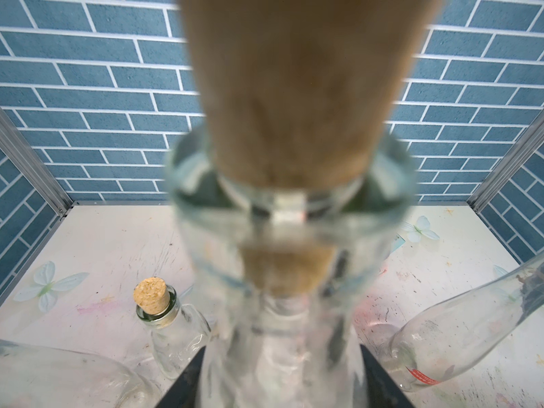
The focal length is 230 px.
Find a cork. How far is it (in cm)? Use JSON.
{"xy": [150, 292], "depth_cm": 17.5}
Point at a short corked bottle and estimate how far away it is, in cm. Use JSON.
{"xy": [177, 325], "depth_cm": 20.1}
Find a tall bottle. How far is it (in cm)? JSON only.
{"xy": [452, 335], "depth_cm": 25.2}
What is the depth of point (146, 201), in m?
0.603
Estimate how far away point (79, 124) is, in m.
0.483
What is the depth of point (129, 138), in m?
0.510
